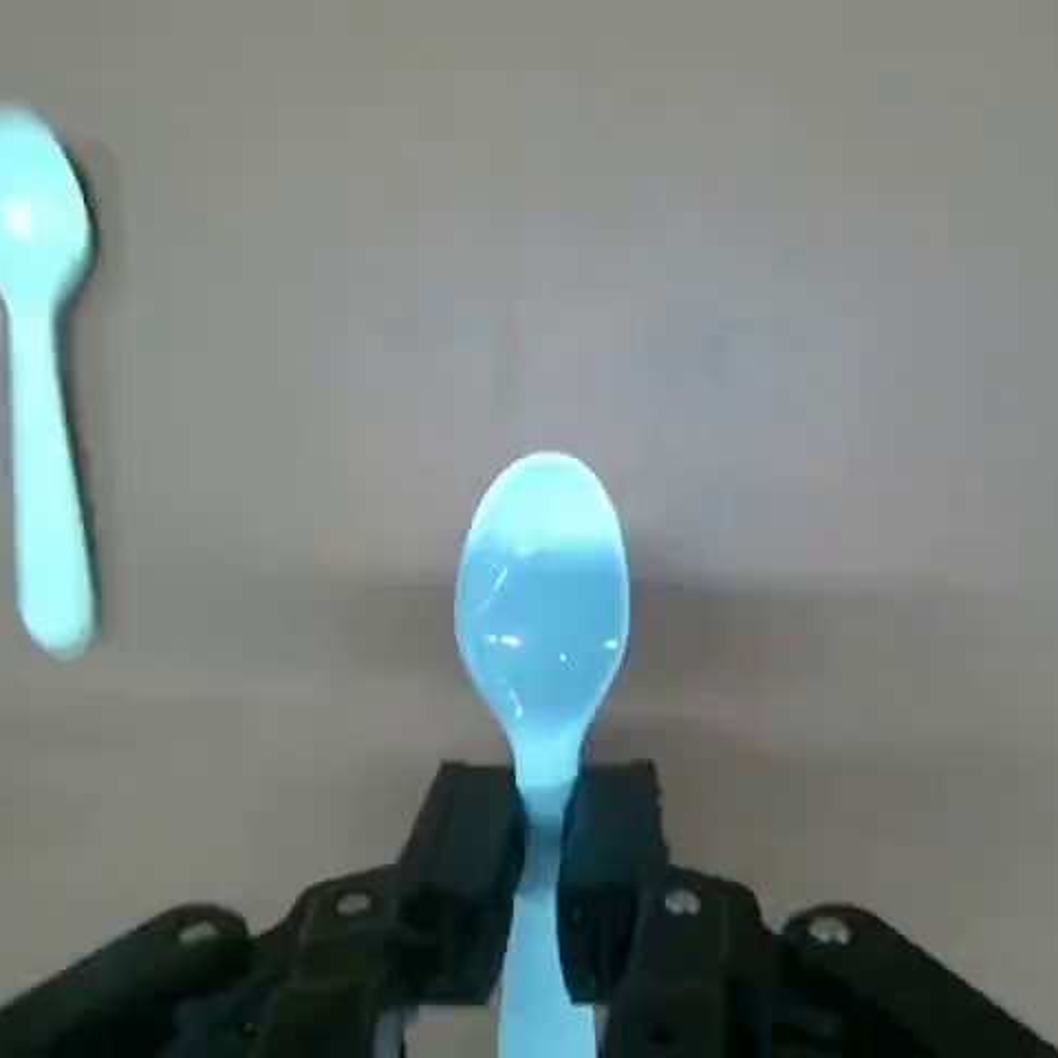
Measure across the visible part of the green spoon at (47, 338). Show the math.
True size: about 16.6 cm
Endpoints: (20, 106), (84, 649)
Size in the image = sqrt((84 - 20)^2 + (649 - 106)^2) = 547 px
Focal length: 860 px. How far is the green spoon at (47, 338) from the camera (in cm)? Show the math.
Depth = focal length * true size / size in the image = 860 * 16.6 / 547 = 26.1 cm
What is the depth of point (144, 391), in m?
0.259
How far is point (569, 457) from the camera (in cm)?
25.9
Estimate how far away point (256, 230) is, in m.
0.256
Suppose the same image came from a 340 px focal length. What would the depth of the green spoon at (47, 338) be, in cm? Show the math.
Depth = focal length * true size / size in the image = 340 * 16.6 / 547 = 10.3 cm
